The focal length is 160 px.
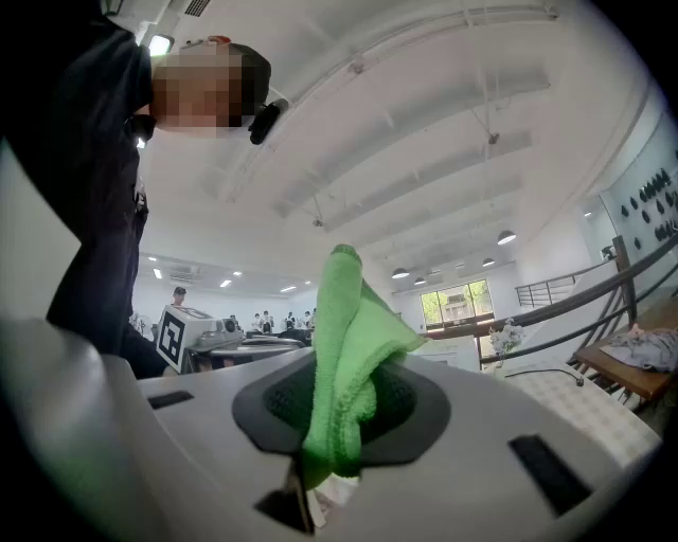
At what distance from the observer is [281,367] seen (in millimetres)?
68

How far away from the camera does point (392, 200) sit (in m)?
3.525

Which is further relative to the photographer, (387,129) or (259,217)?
(259,217)

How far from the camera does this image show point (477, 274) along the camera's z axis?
536.3cm

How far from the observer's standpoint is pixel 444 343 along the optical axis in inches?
26.24

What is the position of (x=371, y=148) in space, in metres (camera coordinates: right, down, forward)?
(0.477, -1.944, 2.210)

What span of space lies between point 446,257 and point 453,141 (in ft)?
15.592

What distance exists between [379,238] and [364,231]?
0.577 m

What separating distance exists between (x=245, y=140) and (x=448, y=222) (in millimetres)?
5241

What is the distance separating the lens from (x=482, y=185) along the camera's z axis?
9.370ft

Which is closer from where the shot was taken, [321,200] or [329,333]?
[329,333]

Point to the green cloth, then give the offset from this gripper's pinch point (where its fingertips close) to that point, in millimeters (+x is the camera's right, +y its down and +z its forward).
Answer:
(344, 360), offset (9, 0, -21)

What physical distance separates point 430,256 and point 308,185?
5.401 metres

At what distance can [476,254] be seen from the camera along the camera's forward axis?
521.3 centimetres

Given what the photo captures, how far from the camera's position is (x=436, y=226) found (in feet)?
14.407

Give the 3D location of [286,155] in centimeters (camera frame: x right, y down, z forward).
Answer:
(-85.1, -175.4, 208.8)

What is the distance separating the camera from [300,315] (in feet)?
15.603
